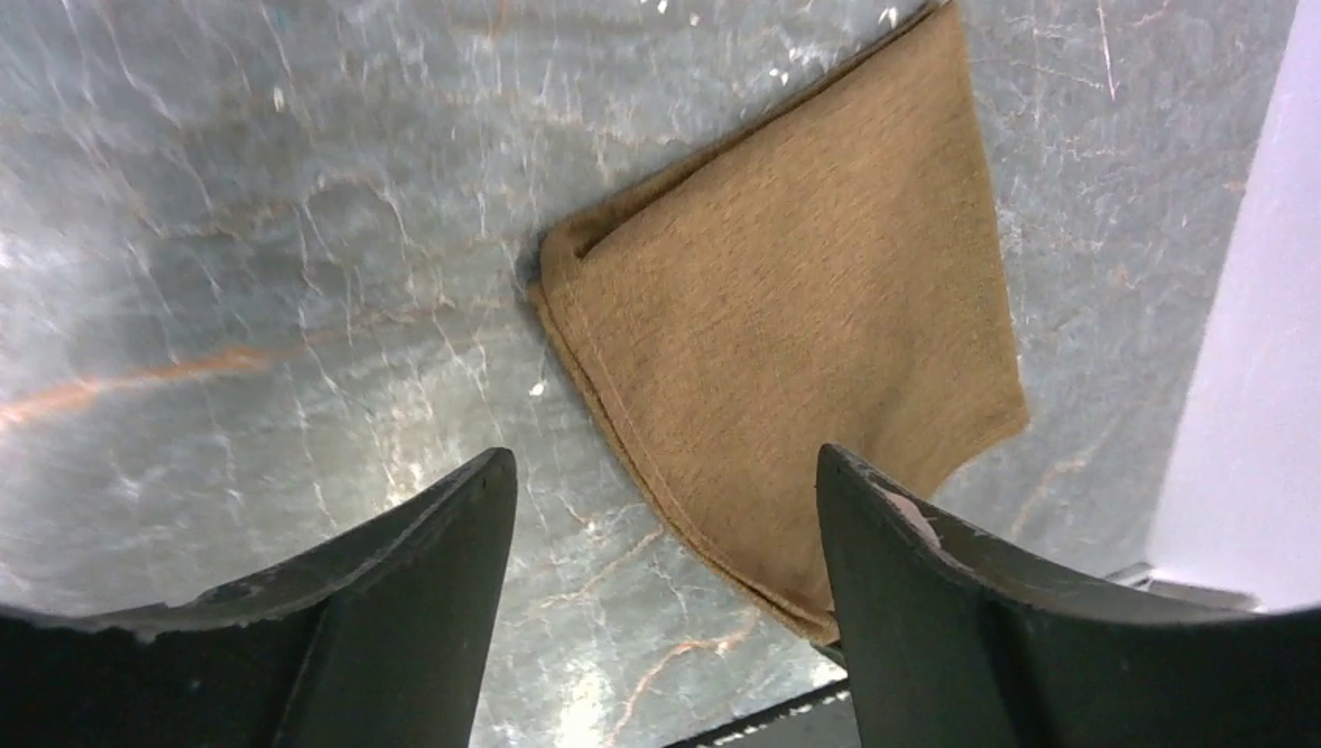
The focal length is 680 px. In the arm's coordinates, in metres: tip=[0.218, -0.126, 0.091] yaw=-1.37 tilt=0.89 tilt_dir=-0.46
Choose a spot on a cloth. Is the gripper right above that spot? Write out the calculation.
Cloth: pixel (768, 296)
Going straight down, the gripper lands at: (504, 389)
Offset right in the picture ≈ 0.110 m
Offset up in the picture ≈ 0.022 m
Picture right, in the arm's axes = (cos(yaw), sin(yaw)) = (cos(-1.37), sin(-1.37)) = (0.199, -0.980)
Picture up, in the arm's axes = (-sin(yaw), cos(yaw)) = (0.980, 0.199)
Move = offset right × picture right + offset up × picture up = 0.110 × (0.199, -0.980) + 0.022 × (0.980, 0.199) = (0.043, -0.103) m
Goal = tip + move = (0.218, -0.126) + (0.043, -0.103) = (0.261, -0.229) m
Distance to move = √(0.043² + (-0.103)²) = 0.112 m
Lined up (within 0.02 m)? 0.112 ≥ 0.02, so no
